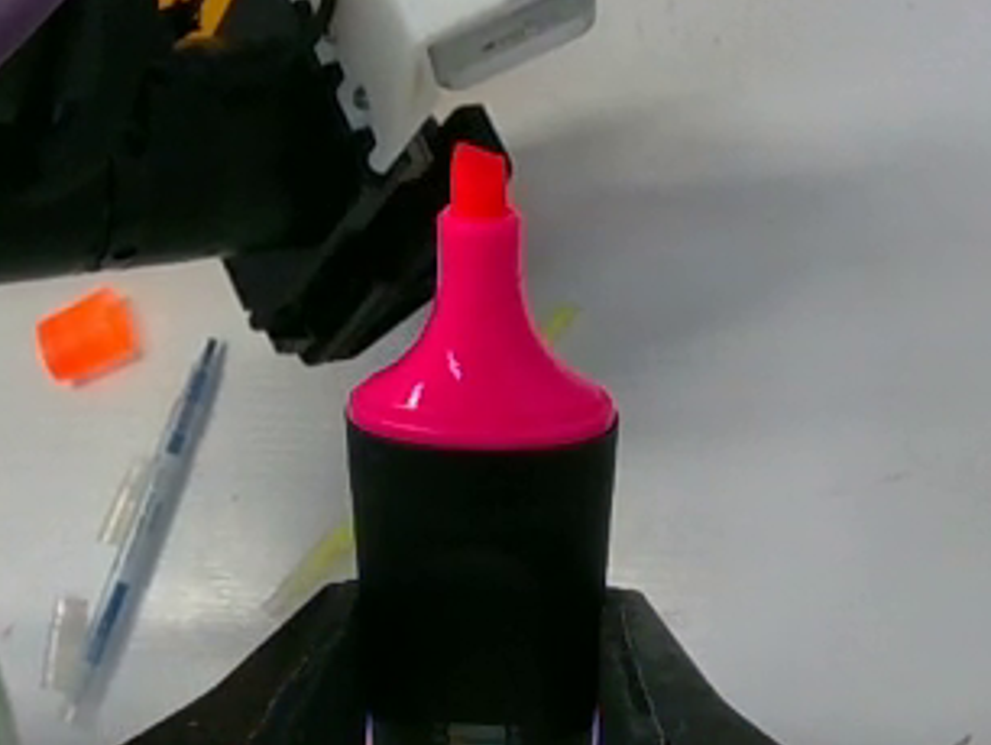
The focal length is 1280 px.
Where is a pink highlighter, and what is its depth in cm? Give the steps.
Location: (484, 448)
Edge pixels: (357, 540), (603, 553)
Span in pixels = √((603 - 357)² + (553 - 540)²) = 246 px
Real span ≈ 2.6 cm
Depth = focal length × real span / span in pixels = 1280 × 2.6 / 246 = 13.5 cm
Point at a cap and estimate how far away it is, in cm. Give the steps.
Location: (89, 341)
Edge pixels: (42, 361), (132, 316)
Span in pixels = √((132 - 42)² + (361 - 316)²) = 101 px
Real span ≈ 3.7 cm
Depth = focal length × real span / span in pixels = 1280 × 3.7 / 101 = 46.9 cm
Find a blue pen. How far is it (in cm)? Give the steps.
Location: (131, 574)
Edge pixels: (73, 722), (222, 342)
Span in pixels = √((222 - 73)² + (722 - 342)²) = 408 px
Real span ≈ 14.4 cm
Depth = focal length × real span / span in pixels = 1280 × 14.4 / 408 = 45.2 cm
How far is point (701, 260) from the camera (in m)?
0.420
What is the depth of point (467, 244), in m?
0.123
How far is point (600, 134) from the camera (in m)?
0.438
